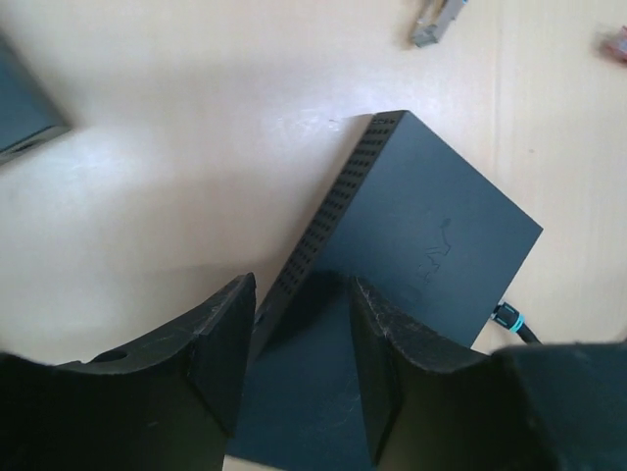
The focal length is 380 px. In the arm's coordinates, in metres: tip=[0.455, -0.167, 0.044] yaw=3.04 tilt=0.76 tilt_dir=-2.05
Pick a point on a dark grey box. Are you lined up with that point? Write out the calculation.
Dark grey box: at (31, 120)
Going straight down, the gripper lands at: (300, 282)
Error right in the image ≈ -0.081 m
Error up in the image ≈ 0.059 m
Image right, in the arm's axes = (cos(yaw), sin(yaw)) = (cos(3.04), sin(3.04)) = (-0.995, 0.101)
Image up, in the arm's axes = (-sin(yaw), cos(yaw)) = (-0.101, -0.995)
Move = error right × image right + error up × image up = -0.081 × (-0.995, 0.101) + 0.059 × (-0.101, -0.995) = (0.075, -0.067) m
New position = tip + move = (0.455, -0.167) + (0.075, -0.067) = (0.530, -0.234) m
Distance to move = √(0.075² + (-0.067)²) = 0.101 m
Lined up (within 0.02 m)? 0.101 ≥ 0.02, so no
